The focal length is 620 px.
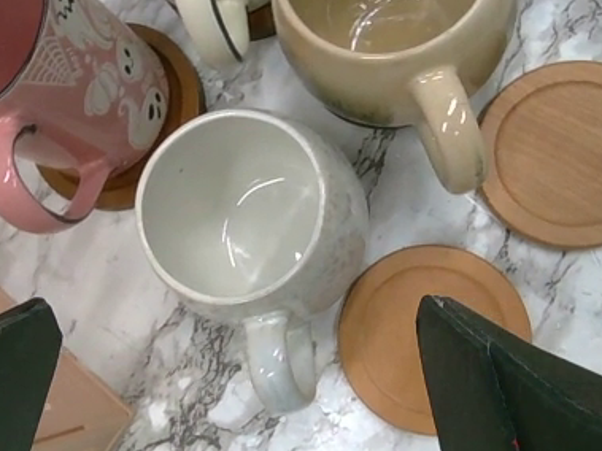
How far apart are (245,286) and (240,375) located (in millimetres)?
49

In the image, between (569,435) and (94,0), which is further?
(94,0)

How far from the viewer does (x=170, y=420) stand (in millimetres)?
330

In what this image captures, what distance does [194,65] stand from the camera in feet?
1.162

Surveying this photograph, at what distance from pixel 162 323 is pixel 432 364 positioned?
0.225m

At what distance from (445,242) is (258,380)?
0.126m

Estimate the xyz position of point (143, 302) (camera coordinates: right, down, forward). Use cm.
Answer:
(-8.8, 4.3, 34.2)

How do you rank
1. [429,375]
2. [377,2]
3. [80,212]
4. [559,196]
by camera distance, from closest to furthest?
[429,375] → [80,212] → [559,196] → [377,2]

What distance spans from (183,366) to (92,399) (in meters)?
0.050

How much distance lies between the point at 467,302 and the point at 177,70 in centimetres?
19.7

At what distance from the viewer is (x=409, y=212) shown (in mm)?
317

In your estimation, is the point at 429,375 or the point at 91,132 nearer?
the point at 429,375

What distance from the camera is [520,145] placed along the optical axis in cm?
30.4

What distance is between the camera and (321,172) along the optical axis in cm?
23.5

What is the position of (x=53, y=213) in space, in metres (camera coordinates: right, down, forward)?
(-0.101, -0.005, 0.247)

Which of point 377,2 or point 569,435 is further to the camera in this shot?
point 377,2

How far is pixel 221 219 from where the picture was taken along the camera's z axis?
0.312m

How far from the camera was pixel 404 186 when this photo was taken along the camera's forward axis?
31.9cm

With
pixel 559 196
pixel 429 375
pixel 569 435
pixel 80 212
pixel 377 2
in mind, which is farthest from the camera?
pixel 377 2

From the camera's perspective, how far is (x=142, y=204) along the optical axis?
0.249 metres

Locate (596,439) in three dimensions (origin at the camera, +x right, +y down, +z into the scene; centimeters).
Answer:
(3.4, 2.5, 7.3)

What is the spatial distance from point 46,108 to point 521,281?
22.8cm

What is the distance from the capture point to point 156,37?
0.351m
